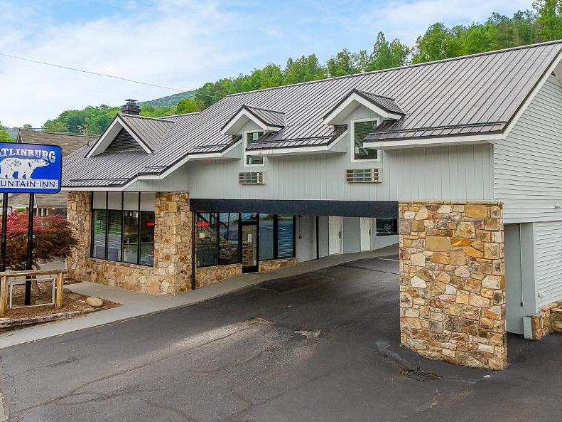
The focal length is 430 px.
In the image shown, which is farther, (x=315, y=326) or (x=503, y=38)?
(x=503, y=38)

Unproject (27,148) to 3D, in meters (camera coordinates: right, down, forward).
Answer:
(-7.04, -1.73, 12.51)

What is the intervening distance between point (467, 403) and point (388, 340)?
9.00 ft

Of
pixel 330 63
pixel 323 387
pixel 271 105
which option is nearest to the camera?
pixel 323 387

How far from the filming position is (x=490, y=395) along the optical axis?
6553mm

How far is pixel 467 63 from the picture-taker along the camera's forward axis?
11.3 meters

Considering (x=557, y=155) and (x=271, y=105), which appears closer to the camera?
(x=557, y=155)

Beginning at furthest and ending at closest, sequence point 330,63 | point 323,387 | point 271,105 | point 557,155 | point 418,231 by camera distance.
point 330,63
point 271,105
point 557,155
point 418,231
point 323,387

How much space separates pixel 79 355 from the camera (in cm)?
913

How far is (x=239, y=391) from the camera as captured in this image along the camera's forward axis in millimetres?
7079

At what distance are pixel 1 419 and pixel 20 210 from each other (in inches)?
1349

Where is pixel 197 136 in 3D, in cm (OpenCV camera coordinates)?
(-282, -252, 1508)

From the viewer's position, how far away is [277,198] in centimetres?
1151

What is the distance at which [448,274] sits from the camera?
798cm

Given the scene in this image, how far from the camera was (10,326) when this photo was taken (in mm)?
11070

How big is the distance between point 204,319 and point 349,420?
19.4 ft

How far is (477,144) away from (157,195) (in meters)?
9.92

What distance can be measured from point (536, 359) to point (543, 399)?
1827mm

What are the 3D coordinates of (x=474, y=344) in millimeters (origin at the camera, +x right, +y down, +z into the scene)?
(3520, 2420, 7673)

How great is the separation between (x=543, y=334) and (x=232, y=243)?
33.4ft

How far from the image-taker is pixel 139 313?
12078 millimetres

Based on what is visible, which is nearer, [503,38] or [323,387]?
[323,387]

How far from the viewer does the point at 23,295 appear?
44.7 feet
